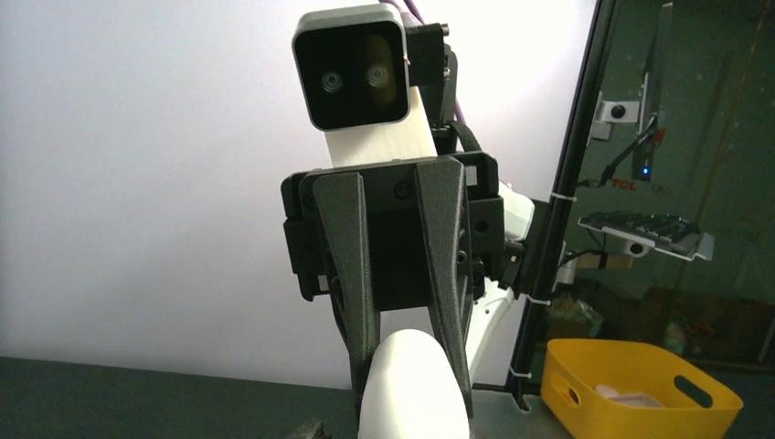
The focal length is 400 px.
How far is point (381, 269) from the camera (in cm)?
18.1
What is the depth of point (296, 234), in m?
0.181
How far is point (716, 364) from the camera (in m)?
2.964
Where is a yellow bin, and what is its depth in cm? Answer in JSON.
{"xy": [636, 368], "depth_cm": 85.0}
